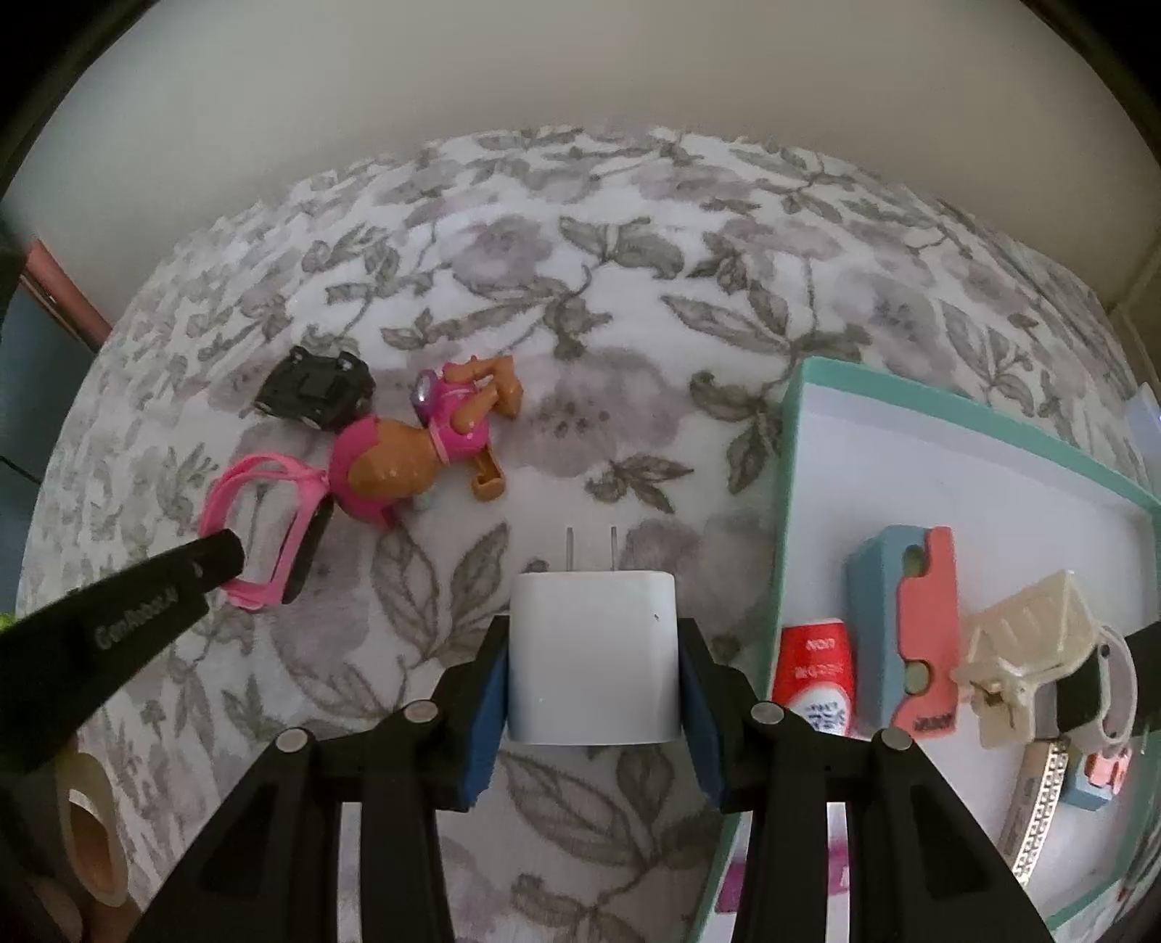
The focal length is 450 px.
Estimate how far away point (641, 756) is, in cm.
12.7
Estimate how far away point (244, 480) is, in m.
0.133
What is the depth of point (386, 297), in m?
0.211
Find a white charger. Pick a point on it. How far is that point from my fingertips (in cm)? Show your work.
Where the fingertips would meet: pixel (592, 633), depth ~ 12.9 cm
White charger: pixel (590, 640), depth ~ 9.7 cm
Forward = object depth - fingertip depth = 9.7 - 12.9 = -3.2 cm
Right of the fingertips ~ -0.1 cm
Down from the fingertips ~ -0.8 cm
Straight-line distance = sqrt(forward**2 + right**2 + down**2) = sqrt((-3.2)**2 + (-0.1)**2 + (-0.8)**2) = 3.3 cm
